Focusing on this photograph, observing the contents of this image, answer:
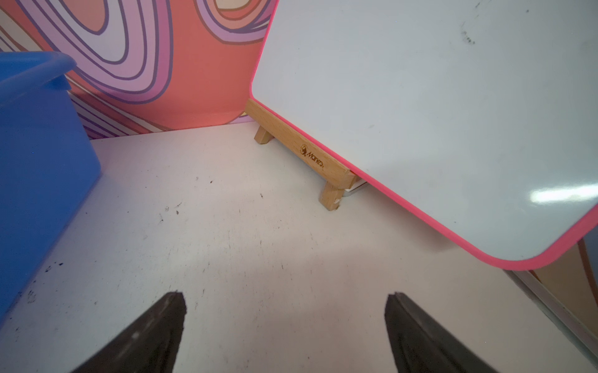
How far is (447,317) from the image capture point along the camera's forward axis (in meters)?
0.167

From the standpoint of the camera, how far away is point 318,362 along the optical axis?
0.480 feet

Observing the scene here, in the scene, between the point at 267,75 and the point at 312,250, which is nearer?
the point at 312,250

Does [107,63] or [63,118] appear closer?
[63,118]

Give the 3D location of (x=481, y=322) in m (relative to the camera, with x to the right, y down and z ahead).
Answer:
(0.151, 0.100, 0.164)

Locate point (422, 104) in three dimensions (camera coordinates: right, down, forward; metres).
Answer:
(0.108, -0.062, 0.169)

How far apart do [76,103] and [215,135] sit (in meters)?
0.234

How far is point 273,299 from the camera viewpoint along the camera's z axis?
0.174 meters

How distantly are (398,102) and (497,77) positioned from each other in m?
0.061

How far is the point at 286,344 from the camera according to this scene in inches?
6.02

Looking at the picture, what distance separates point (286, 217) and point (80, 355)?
0.186 meters

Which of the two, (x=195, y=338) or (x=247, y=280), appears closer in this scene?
(x=195, y=338)

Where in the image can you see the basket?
[39, 162]

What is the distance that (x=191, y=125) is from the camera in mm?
404

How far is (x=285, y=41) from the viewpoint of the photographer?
27.4 centimetres

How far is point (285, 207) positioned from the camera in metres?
0.244

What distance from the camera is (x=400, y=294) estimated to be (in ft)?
0.295

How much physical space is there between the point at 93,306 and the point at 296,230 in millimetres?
181
